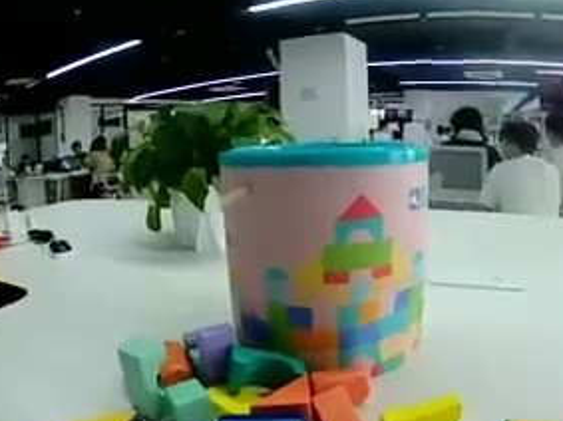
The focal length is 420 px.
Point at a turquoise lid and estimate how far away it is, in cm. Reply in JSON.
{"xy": [297, 153], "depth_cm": 30.8}
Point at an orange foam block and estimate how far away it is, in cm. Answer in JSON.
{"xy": [174, 372], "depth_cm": 32.8}
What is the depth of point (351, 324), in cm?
33.9
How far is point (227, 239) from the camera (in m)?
0.380
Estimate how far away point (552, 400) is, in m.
0.290
